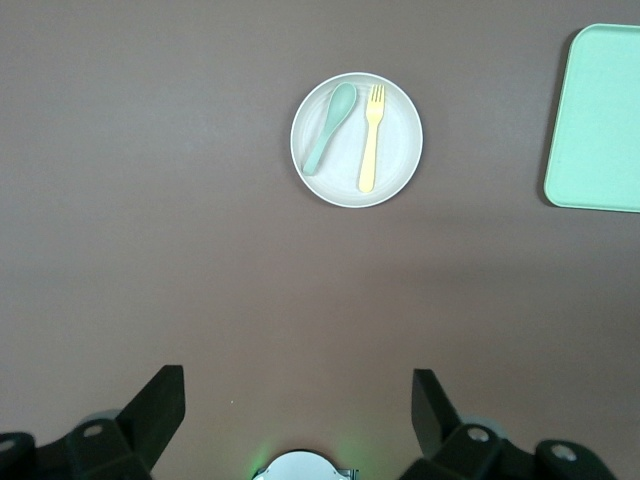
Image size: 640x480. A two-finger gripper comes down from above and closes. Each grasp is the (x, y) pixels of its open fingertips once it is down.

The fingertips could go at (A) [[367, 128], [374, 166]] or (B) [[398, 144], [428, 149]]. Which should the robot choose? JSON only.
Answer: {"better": "B", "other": "too_narrow"}

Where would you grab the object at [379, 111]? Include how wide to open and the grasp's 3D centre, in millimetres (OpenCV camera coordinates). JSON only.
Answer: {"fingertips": [[352, 142], [389, 144]], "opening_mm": 57, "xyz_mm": [75, -158, 607]}

